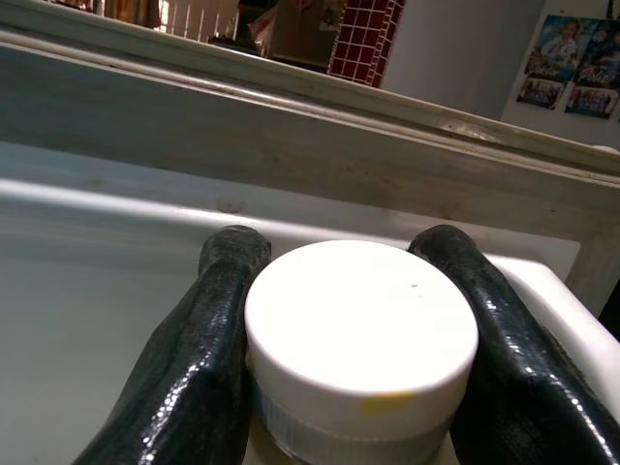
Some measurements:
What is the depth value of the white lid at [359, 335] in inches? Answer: Around 2.4in.
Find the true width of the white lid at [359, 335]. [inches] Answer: Around 1.4in.
